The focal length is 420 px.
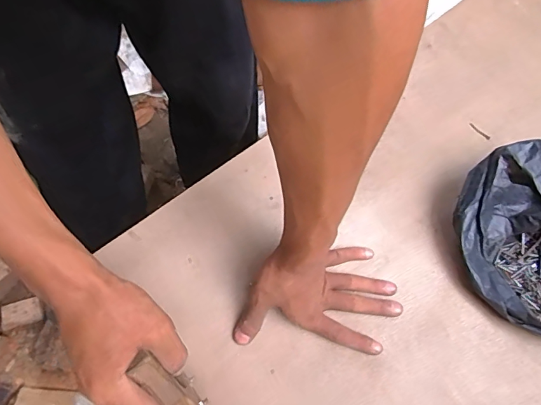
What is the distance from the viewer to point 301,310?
406 mm

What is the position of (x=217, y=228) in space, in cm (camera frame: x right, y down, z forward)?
(-6.2, 3.0, 50.4)

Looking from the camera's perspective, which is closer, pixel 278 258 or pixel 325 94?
pixel 325 94

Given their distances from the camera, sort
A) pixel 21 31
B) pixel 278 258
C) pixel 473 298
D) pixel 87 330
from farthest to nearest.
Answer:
1. pixel 21 31
2. pixel 473 298
3. pixel 278 258
4. pixel 87 330

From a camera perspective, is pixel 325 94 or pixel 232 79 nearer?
pixel 325 94

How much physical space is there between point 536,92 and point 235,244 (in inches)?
18.53

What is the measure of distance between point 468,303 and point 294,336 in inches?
7.52

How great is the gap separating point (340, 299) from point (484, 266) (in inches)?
6.31

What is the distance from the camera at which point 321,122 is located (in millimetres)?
217

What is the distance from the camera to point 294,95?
21.2 cm

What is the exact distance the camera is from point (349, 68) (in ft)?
0.613

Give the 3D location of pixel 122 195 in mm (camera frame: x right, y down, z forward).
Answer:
(-272, -12, 808)

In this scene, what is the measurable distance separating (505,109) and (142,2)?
49.9 centimetres

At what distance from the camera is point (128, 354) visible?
0.305 meters

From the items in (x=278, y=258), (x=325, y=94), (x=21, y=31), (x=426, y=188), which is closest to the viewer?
(x=325, y=94)

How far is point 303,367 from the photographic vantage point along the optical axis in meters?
0.421

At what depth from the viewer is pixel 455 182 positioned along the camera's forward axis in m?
0.500

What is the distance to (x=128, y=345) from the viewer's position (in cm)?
30.5

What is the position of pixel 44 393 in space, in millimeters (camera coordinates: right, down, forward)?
(-482, 411, 944)

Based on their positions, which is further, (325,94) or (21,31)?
(21,31)

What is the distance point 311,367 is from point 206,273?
0.151 meters

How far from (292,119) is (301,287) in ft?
0.665

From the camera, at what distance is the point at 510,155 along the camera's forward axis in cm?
43.1
